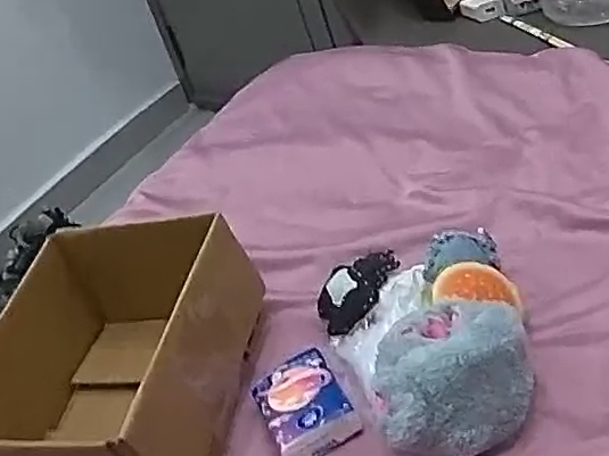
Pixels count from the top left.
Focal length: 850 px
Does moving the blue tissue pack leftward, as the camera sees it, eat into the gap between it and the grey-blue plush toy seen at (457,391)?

no

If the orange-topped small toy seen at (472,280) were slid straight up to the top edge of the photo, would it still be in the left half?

no

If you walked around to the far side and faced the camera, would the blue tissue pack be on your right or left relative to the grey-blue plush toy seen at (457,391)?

right

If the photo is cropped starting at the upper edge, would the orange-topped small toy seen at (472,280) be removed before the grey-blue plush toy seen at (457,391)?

yes

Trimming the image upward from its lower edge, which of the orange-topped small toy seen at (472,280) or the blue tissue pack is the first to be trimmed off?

the blue tissue pack

